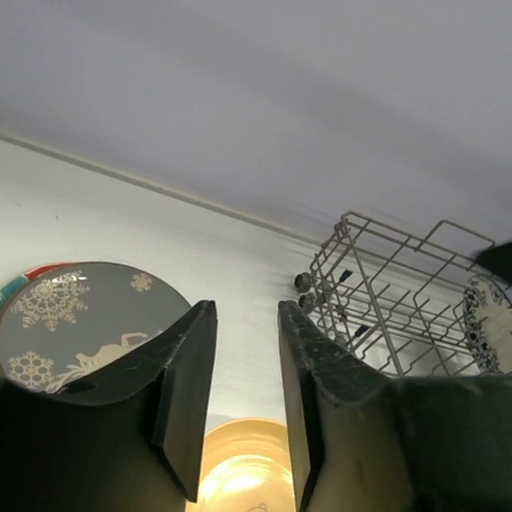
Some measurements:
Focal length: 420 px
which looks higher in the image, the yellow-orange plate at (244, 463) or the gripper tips the gripper tips
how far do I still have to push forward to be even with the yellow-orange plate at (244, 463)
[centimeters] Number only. 2.6
